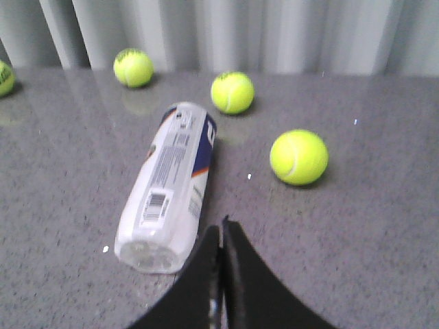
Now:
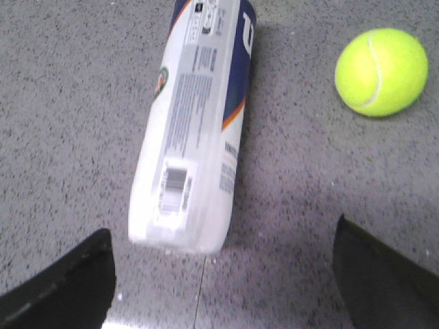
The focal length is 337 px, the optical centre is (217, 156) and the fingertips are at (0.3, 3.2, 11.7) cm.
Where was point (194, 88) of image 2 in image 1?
[173, 153]
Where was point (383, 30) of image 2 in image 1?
[296, 130]
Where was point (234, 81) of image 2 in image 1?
[201, 154]
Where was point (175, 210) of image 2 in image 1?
[156, 217]
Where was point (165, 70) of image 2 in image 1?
[153, 146]
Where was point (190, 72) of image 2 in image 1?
[171, 145]
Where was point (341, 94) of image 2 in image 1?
[274, 170]
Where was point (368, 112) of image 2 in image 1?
[292, 179]
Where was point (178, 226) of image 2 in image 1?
[157, 227]
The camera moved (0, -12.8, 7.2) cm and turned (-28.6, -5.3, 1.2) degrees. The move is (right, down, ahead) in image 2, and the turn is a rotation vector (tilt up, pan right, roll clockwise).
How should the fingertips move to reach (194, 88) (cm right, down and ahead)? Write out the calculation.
Match in image 1: (173, 153)
Lens distortion: small
Corrected for the turn = (173, 153) rotated by (28.6, 5.3, -1.2) degrees = (199, -30)
Parallax in y = -30 - 88 = -118 px
Pixels from centre = -30 - 156 = -186 px
Depth = (focal length * move down - pixels from centre * move ahead) / parallax = (337 * (-12.8) - (-186) * 7.2) / (-118) = (-4313.6 - (-1339.2)) / (-118) = -2974.4 / (-118) = 25.2 cm
Right of the camera = (x - centre x) * depth / focal length = (194 - 217) * 25.2 / 337 = -1.7 cm
Down from the camera = (y - centre y) * depth / focal length = (88 - 156) * 25.2 / 337 = -5.1 cm
From the fingertips = (right, down, depth) - fingertips = (-1.7, -5.1, 25.2) - (0.3, 3.2, 11.7) = (-2.0, -8.3, 13.5) cm
Would the fingertips close on that exact spot? no
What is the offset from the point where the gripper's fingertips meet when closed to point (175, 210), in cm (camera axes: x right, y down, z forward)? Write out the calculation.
Match in image 1: (156, 217)
Lens distortion: small
Corrected for the turn = (156, 217) rotated by (28.6, 5.3, -1.2) degrees = (186, 45)
Parallax in y = 45 - 210 = -165 px
Pixels from centre = 45 - 156 = -111 px
Depth = (focal length * move down - pixels from centre * move ahead) / parallax = (337 * (-12.8) - (-111) * 7.2) / (-165) = (-4313.6 - (-799.2)) / (-165) = -3514.4 / (-165) = 21.3 cm
Right of the camera = (x - centre x) * depth / focal length = (175 - 217) * 21.3 / 337 = -2.7 cm
Down from the camera = (y - centre y) * depth / focal length = (210 - 156) * 21.3 / 337 = 3.4 cm
From the fingertips = (right, down, depth) - fingertips = (-2.7, 3.4, 21.3) - (0.3, 3.2, 11.7) = (-3.0, 0.2, 9.6) cm
Would the fingertips close on that exact spot? no
